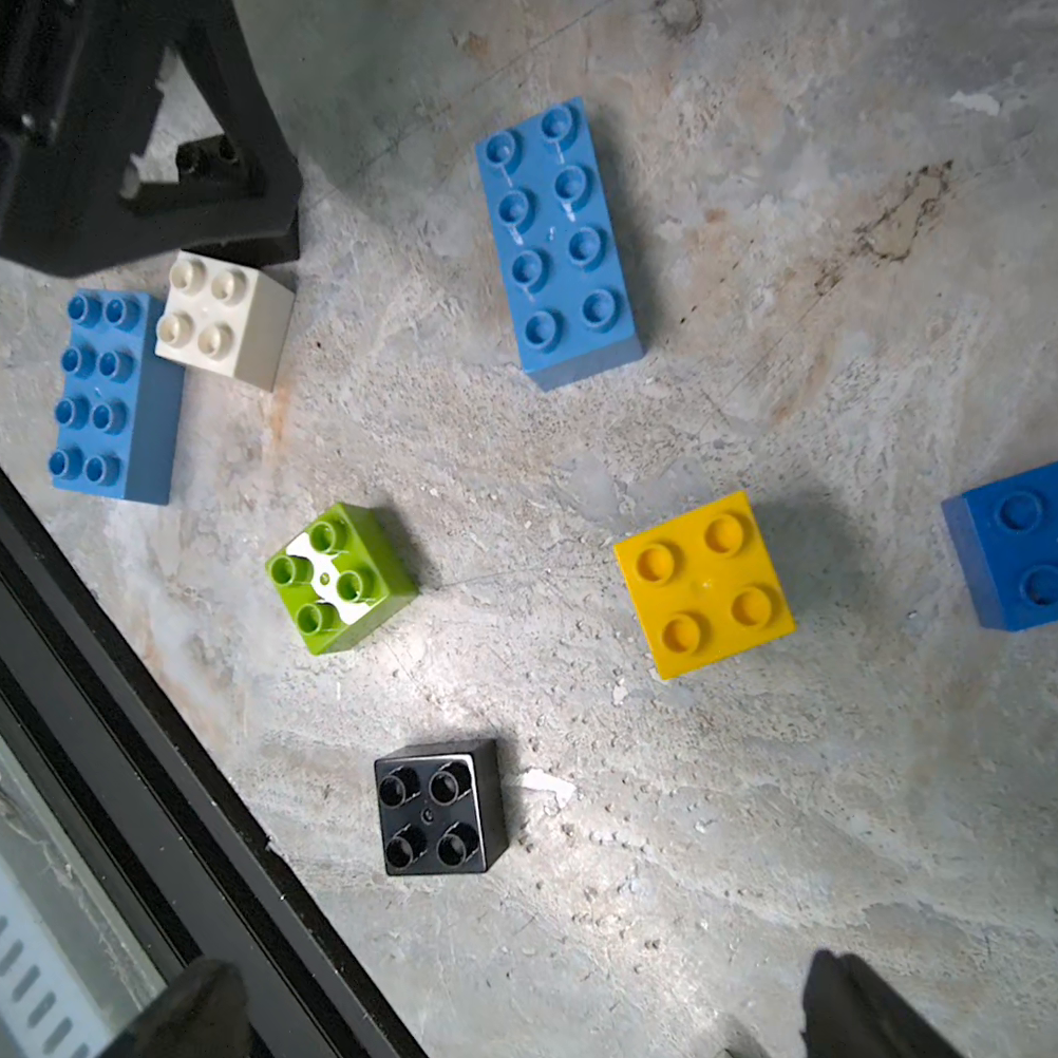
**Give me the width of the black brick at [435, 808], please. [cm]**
roughly 3.5 centimetres

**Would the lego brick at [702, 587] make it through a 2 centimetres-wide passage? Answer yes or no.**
no

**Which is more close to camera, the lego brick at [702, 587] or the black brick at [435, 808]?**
the lego brick

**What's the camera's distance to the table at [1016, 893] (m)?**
roughly 0.176 metres

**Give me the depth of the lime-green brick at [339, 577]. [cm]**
roughly 20.2 centimetres

